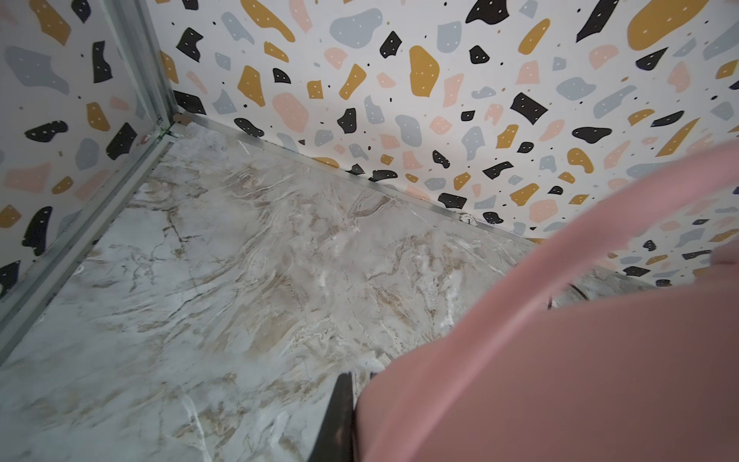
[request] Work out how far the surface at (309, 17) is from the camera's viewpoint.
[reply] Around 31.5cm.
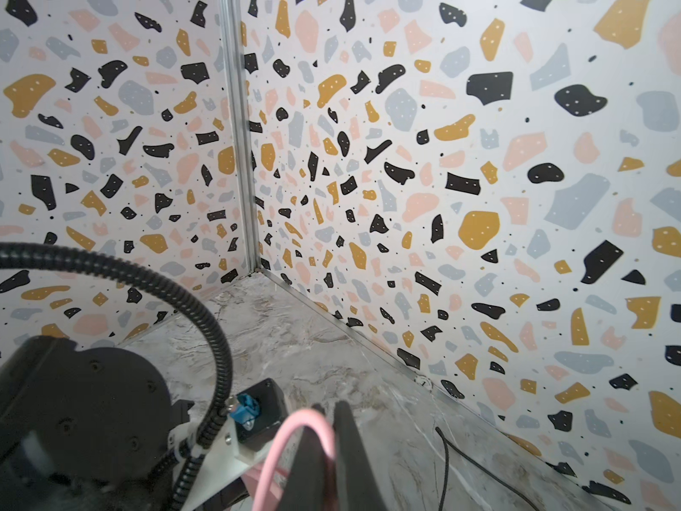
[request] Work out how far the surface at (588, 179) is from the camera's viewpoint.
[reply] Around 36.3cm.
